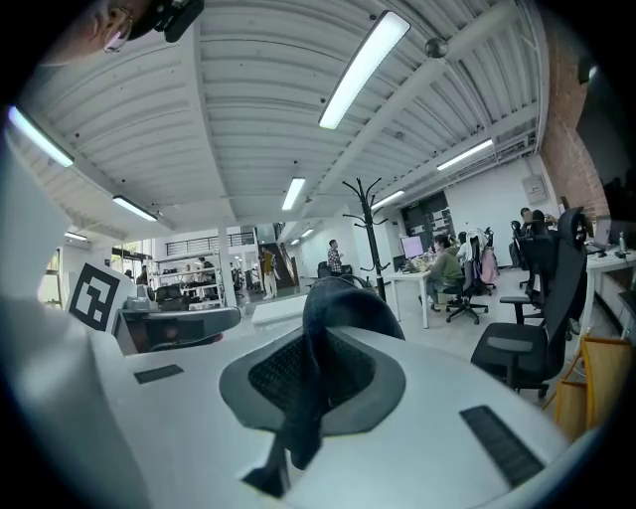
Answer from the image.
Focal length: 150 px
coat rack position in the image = (370, 230)
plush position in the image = No plush visible
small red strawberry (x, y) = Not in view
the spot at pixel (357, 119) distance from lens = 1.61 m
